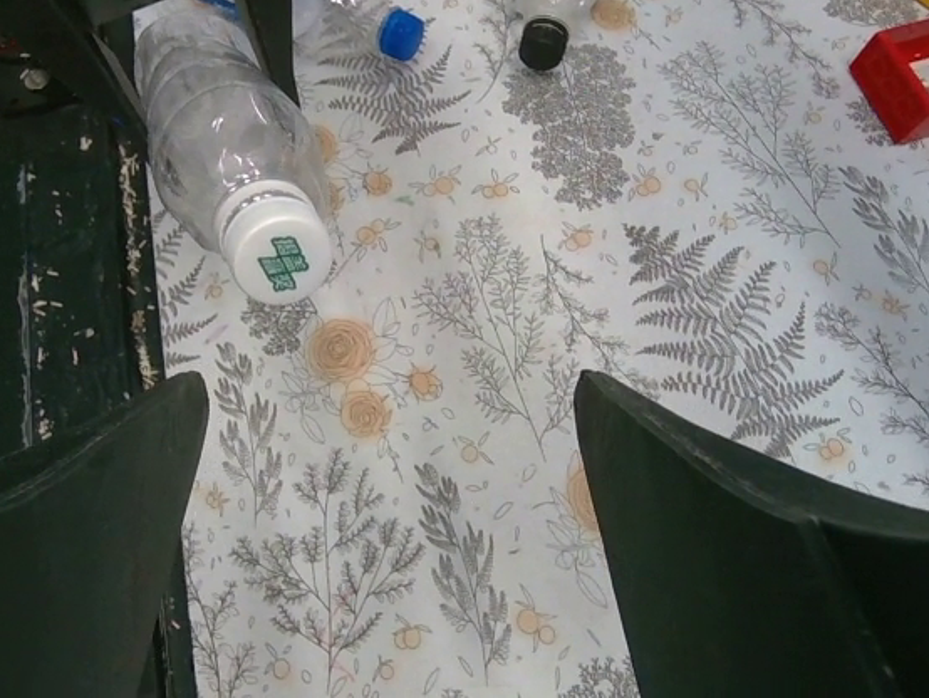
### Which should a helper touch first if told to work through the objects from left to right in this photo, the bottle cap at (542, 44) or the blue cap at (401, 31)?
the blue cap

### If a spotlight sweeping sideways lit the white cap at (270, 229) first and then the bottle cap at (542, 44), which way was it moving, left or right?
right

### Would a stick that only spans the distance from the camera to the white cap at (270, 229) be long enough to touch the blue cap at (401, 31) from the camera?
no

### Suppose the gripper picks items starting from the bottom of the frame and working up. Which of the blue cap at (401, 31) or the white cap at (270, 229) does it pick second?
the blue cap

